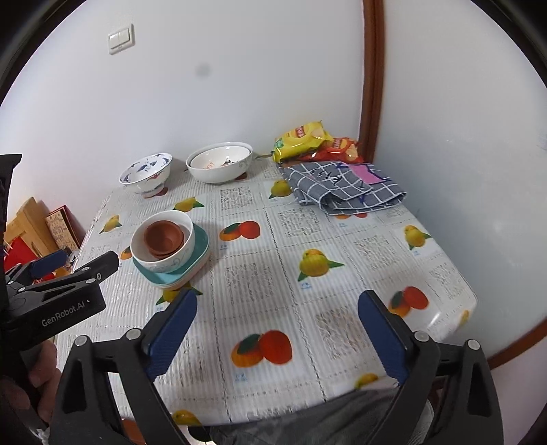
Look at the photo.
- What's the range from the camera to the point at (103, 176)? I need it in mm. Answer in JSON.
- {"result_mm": 553}
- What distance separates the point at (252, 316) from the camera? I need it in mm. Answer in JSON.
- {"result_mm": 294}
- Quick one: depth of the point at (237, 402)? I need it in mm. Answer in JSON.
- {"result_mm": 200}
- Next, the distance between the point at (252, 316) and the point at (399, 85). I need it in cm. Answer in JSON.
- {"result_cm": 74.6}
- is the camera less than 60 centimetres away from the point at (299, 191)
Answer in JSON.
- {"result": true}
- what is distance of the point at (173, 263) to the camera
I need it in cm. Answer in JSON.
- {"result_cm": 29.6}
